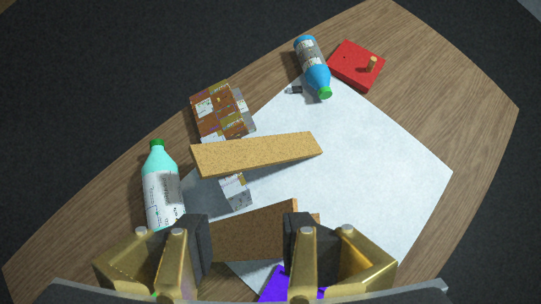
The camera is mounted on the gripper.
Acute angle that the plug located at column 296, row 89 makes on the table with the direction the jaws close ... 4 deg
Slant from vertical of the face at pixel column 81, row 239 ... 90 deg
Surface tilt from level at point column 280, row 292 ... 0 deg
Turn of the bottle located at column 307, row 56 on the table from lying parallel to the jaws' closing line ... 80 deg
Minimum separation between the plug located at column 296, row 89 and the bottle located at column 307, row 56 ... 0.6 in
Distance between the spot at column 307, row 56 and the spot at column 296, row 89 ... 3.2 in
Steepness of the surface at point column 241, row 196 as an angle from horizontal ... 89 deg
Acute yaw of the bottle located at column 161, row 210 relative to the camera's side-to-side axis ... 74 deg
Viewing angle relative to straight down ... 24 deg
